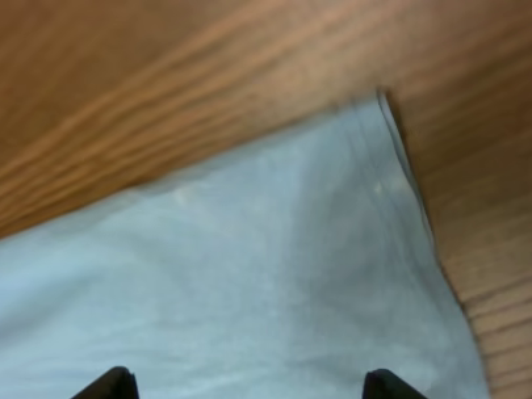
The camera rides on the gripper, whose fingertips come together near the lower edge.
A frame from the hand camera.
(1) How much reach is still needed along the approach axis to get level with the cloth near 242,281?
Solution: Around 0.121 m.
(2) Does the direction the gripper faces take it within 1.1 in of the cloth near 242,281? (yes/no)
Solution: No.
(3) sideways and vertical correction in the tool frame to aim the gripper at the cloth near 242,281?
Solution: Left 0.004 m, then down 0.044 m.
